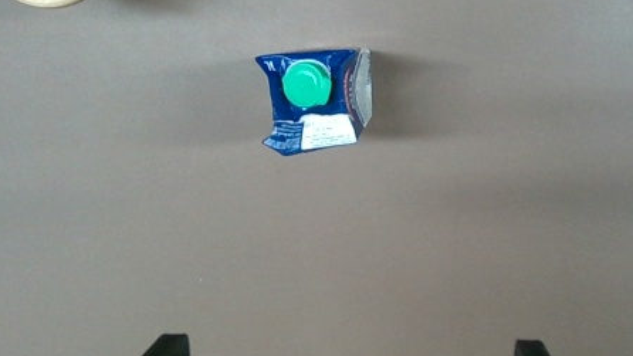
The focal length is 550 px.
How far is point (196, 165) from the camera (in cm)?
59.0
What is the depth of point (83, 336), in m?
0.629
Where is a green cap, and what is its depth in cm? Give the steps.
Position in the image: (305, 81)
Endpoints: (283, 84), (331, 84)
Apparent span = 331 − 283 = 48 px
Real span ≈ 3.4 cm
Depth = focal length × real span ÷ apparent span = 550 × 3.4 ÷ 48 = 39.0 cm
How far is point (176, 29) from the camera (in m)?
0.562
